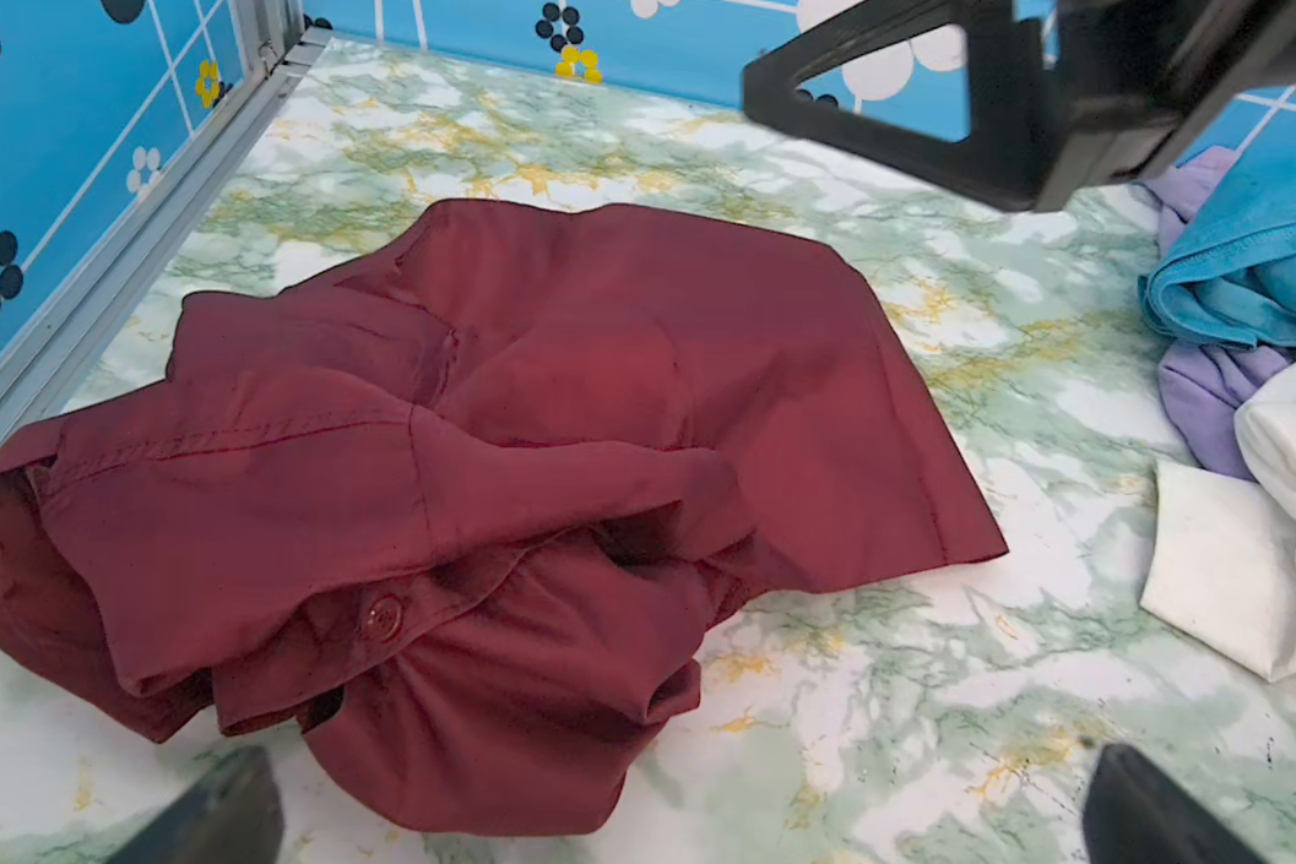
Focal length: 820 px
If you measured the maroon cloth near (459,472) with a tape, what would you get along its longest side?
~35.9 cm
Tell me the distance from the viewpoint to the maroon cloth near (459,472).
~25.1 cm
